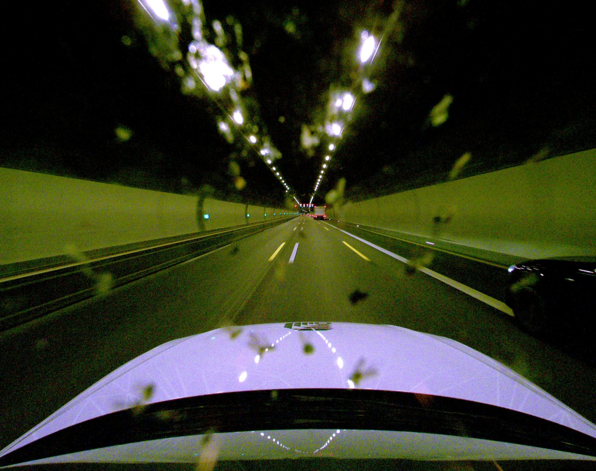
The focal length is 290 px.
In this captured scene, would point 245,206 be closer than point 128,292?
No

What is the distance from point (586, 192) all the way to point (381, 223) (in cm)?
2041

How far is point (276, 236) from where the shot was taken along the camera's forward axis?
64.2ft

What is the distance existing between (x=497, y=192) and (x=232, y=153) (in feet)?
63.9

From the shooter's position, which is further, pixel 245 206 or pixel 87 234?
pixel 245 206

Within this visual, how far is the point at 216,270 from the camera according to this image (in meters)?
8.02

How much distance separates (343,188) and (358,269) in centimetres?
3664

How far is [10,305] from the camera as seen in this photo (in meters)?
4.28

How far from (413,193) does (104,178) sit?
57.4ft

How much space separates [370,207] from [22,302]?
3084 centimetres

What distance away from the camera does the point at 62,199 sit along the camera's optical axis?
1150cm

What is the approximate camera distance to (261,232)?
24.6m

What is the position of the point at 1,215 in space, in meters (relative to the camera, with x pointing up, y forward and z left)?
(0.65, 9.29, 9.31)

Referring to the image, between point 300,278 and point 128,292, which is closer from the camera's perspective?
point 128,292

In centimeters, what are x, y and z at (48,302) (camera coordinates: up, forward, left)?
(-104, 484, 399)

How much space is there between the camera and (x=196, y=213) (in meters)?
25.2

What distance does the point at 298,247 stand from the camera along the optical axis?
1306cm

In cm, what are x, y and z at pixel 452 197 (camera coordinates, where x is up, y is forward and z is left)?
(185, 1399, -761)

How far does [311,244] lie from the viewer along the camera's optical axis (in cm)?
1444

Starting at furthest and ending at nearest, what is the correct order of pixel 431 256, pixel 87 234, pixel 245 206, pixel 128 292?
1. pixel 245 206
2. pixel 87 234
3. pixel 431 256
4. pixel 128 292

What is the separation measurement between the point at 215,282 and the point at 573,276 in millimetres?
6049

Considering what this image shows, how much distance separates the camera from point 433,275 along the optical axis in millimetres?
7025

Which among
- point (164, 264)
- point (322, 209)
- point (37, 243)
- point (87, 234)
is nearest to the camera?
point (164, 264)
